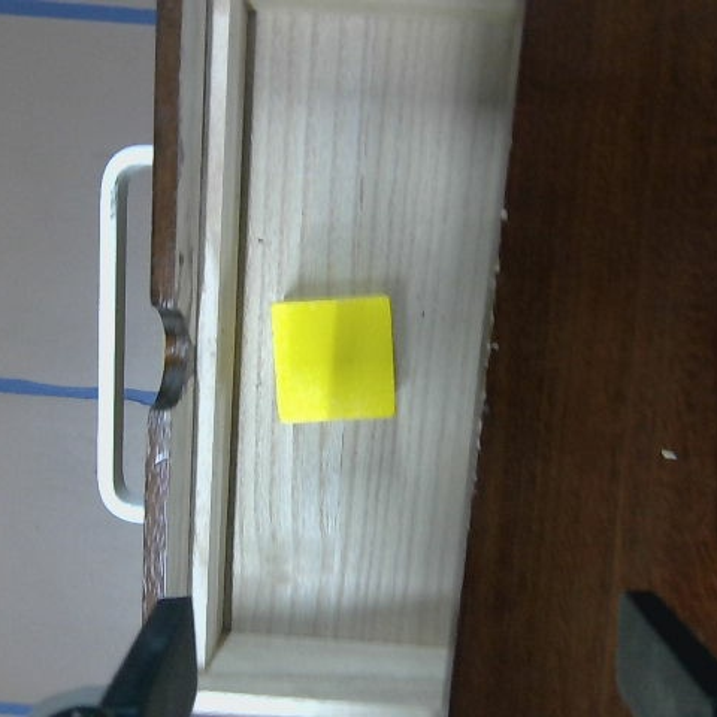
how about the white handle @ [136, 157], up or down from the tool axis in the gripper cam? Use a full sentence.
In the wrist camera frame, the gripper points at the white handle by going up.
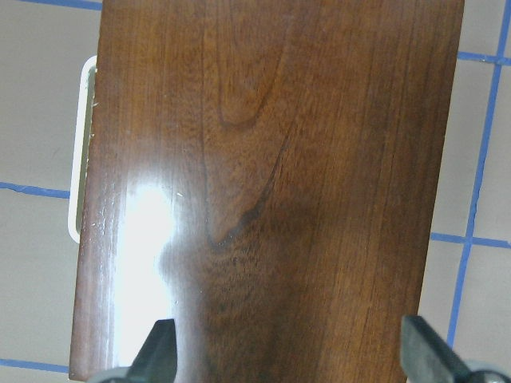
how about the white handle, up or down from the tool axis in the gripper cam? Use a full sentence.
In the wrist camera frame, the gripper points at the white handle by going up.
